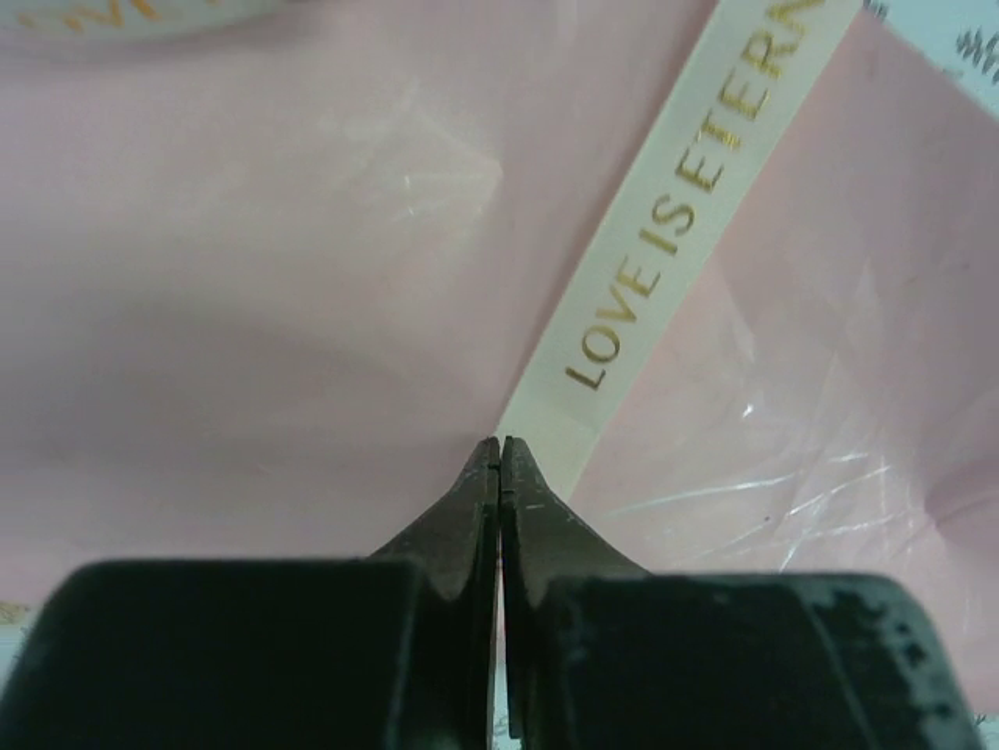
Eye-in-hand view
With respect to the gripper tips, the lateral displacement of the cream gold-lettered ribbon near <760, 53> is 6 centimetres right.
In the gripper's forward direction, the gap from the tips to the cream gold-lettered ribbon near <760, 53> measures 6 centimetres.
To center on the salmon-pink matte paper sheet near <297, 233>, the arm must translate left.
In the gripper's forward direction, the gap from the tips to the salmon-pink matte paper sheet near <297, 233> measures 4 centimetres.
